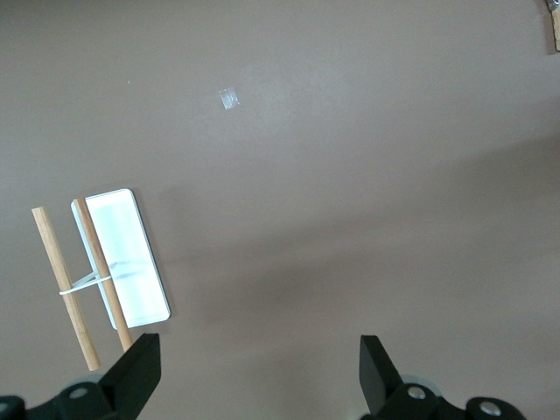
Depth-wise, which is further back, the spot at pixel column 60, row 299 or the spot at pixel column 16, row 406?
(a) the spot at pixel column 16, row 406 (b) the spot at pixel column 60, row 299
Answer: b
